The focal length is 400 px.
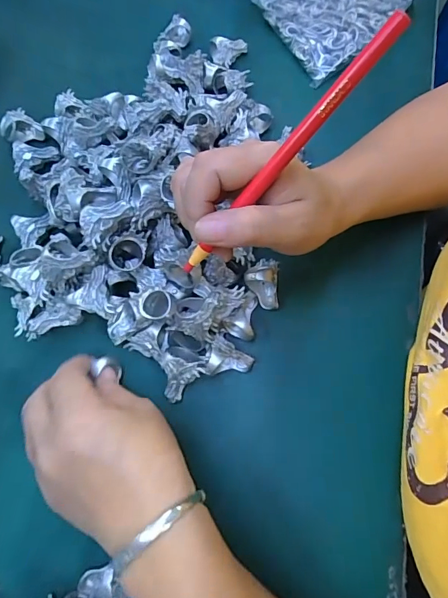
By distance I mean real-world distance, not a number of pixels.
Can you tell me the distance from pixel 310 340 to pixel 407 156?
6.33 inches

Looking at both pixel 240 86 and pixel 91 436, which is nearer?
pixel 91 436

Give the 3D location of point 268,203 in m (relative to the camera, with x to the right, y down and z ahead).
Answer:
(0.025, -0.055, 0.215)

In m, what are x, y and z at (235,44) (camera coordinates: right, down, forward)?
(0.011, -0.252, 0.362)

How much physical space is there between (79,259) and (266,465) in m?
0.20

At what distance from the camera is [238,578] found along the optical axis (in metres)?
0.24

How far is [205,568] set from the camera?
23.4cm

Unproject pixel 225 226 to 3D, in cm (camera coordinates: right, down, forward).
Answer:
(0.2, -3.9, 20.5)

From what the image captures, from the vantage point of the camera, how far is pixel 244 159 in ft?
0.66

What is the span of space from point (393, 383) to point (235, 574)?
16.6 cm

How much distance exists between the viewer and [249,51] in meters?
0.38

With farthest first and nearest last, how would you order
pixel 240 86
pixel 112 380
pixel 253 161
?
pixel 240 86
pixel 112 380
pixel 253 161

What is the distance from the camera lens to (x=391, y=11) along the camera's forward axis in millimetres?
336

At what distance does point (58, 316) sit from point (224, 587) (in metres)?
0.20

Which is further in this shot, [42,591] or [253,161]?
[42,591]

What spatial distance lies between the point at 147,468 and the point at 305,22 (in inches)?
15.63

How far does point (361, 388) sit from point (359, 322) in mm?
51

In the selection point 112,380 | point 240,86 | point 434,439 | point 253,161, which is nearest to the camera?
point 253,161

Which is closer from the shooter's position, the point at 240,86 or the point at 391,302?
the point at 391,302

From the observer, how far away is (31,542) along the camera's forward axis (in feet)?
1.06

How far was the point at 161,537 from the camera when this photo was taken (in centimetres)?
23.5

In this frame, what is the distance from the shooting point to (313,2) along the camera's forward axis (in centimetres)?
34.6

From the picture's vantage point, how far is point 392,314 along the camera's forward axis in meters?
0.32
